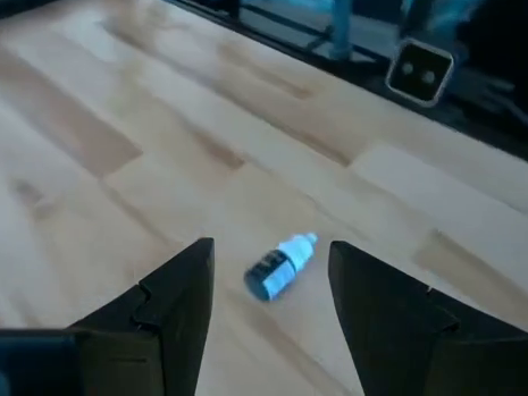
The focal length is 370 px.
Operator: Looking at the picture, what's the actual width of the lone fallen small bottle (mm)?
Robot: 21 millimetres.
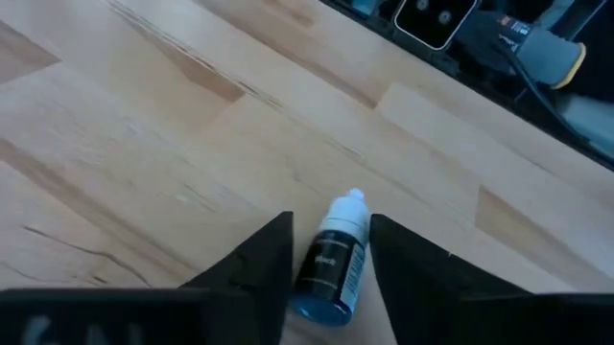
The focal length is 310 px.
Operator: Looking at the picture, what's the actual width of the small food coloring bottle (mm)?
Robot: 18 millimetres.
